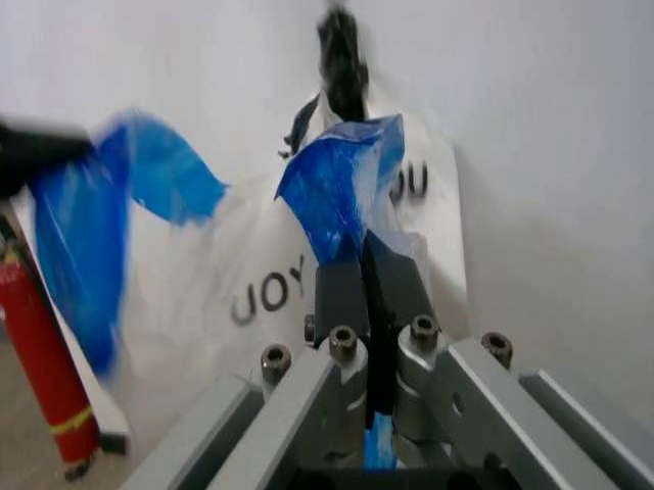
The depth of pixel column 606, row 353 is 45.2 centimeters.
The depth of pixel column 59, row 413 is 85.0 centimeters.
The depth of pixel column 599, row 235 is 41.6 centimeters.
The depth of pixel column 644, row 341 is 43.4 centimeters.
The depth of pixel column 627, row 366 is 44.9 centimeters.
The depth of pixel column 645, row 76 is 36.3 centimeters.
In the real scene, pixel column 644, row 341 and pixel column 606, row 353 are separated by 4.2 centimeters, point to point.
Along the camera's viewing axis, pixel column 404, row 345 is 8.4 centimeters out.
